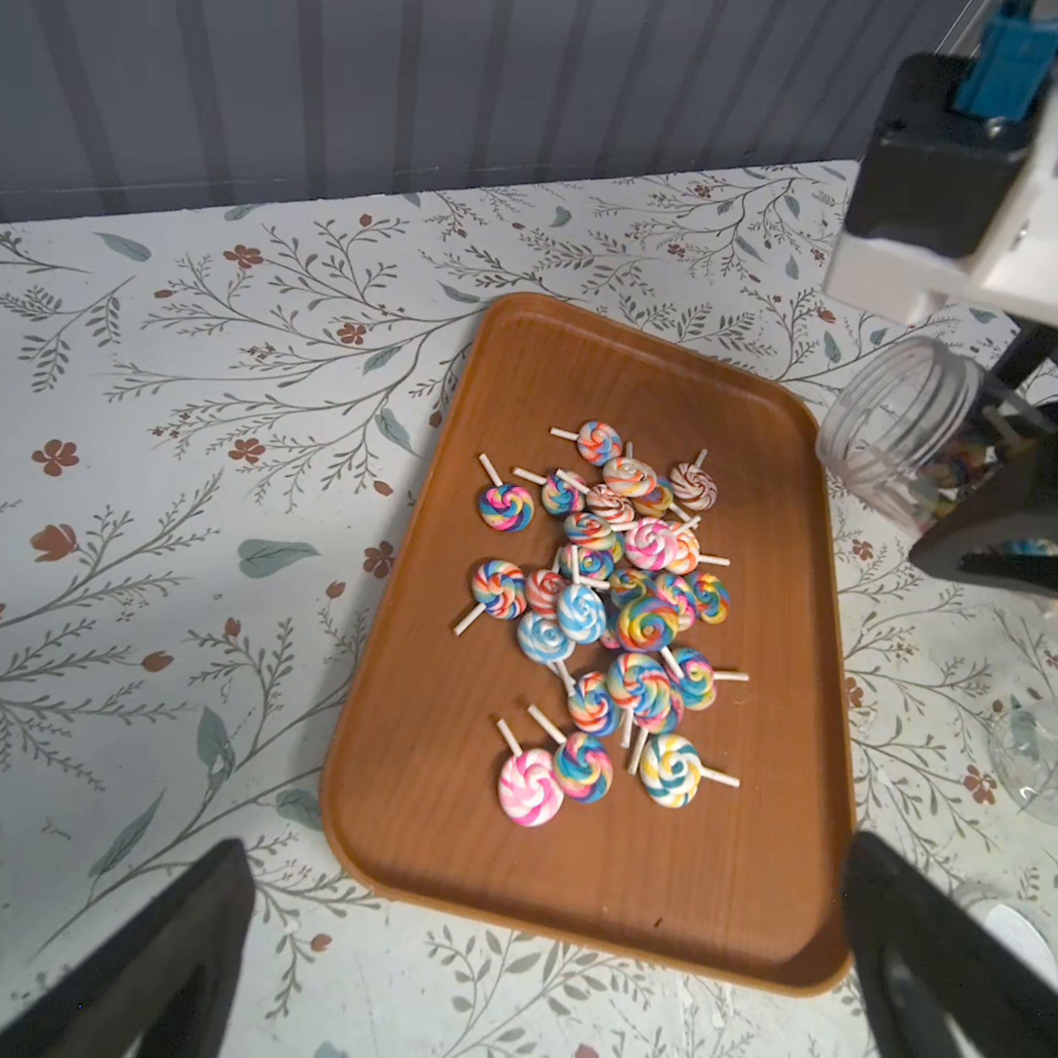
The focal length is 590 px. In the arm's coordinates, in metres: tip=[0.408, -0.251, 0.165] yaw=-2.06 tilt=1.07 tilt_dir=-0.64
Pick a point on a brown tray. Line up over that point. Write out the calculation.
Brown tray: pixel (428, 853)
Going straight down, the gripper lands at: (439, 906)
Error right in the image ≈ -0.005 m
Error up in the image ≈ 0.016 m
Image right, in the arm's axes = (cos(yaw), sin(yaw)) = (cos(-2.06), sin(-2.06)) = (-0.470, -0.883)
Image up, in the arm's axes = (-sin(yaw), cos(yaw)) = (0.883, -0.470)
Move = error right × image right + error up × image up = -0.005 × (-0.470, -0.883) + 0.016 × (0.883, -0.470) = (0.016, -0.003) m
New position = tip + move = (0.408, -0.251) + (0.016, -0.003) = (0.424, -0.254) m
Distance to move = √(0.016² + (-0.003)²) = 0.016 m
Lined up to begin with (within 0.02 m)? 0.016 < 0.02, so yes
